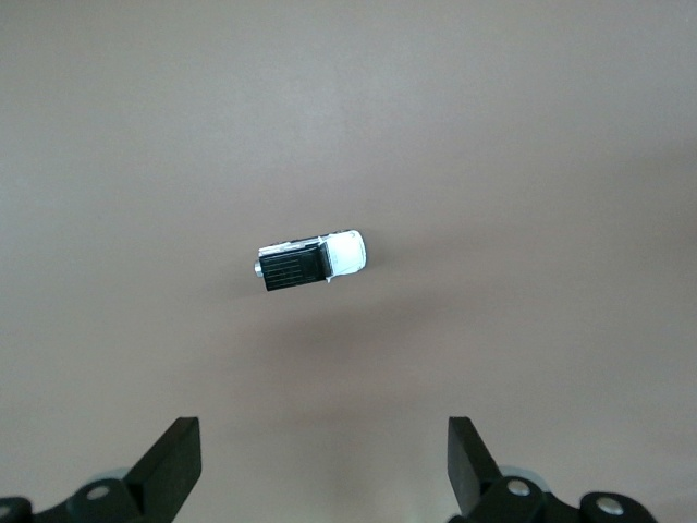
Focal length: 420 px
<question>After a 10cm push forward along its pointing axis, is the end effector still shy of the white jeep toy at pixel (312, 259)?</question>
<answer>yes</answer>
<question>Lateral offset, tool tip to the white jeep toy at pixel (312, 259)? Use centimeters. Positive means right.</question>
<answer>-3.4</answer>
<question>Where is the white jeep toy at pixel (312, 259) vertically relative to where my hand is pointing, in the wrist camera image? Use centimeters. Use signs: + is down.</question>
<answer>-4.3</answer>
